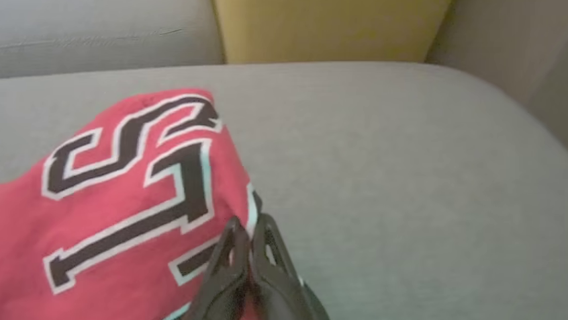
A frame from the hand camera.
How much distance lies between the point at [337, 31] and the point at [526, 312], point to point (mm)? 390 mm
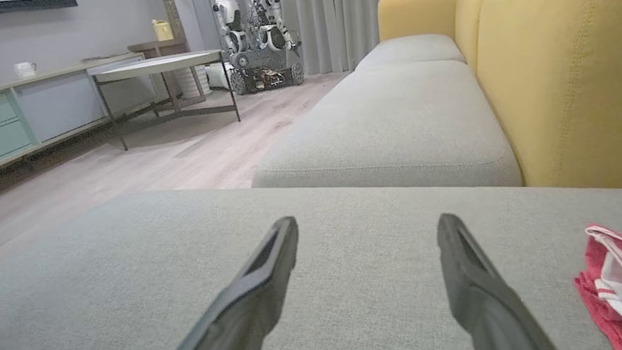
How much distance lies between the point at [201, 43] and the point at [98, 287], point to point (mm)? 4174 mm
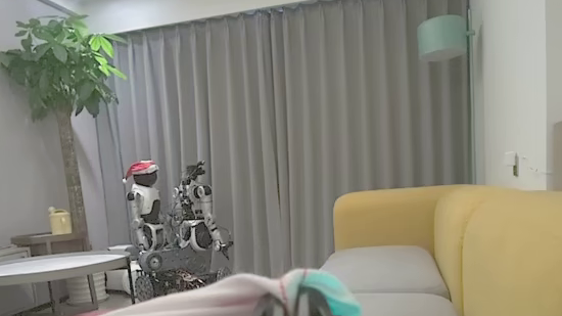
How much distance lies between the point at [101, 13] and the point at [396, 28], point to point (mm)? 2397 mm
